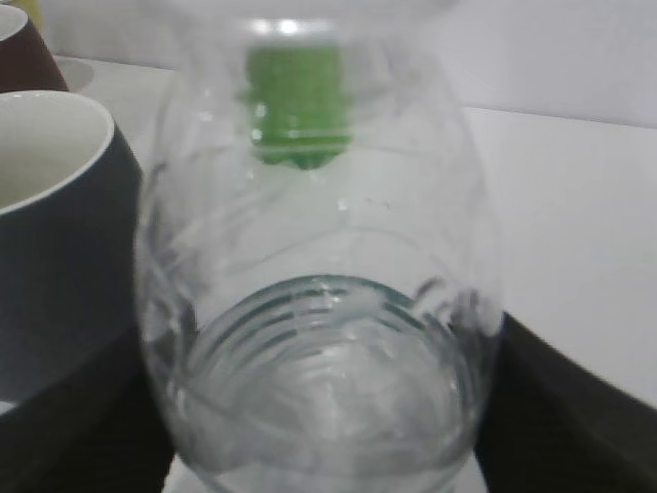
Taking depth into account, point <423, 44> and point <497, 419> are 29 centimetres apart.
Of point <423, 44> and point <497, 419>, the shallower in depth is point <497, 419>.
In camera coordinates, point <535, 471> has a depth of 8 centimetres.
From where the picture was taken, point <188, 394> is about 11 centimetres away.
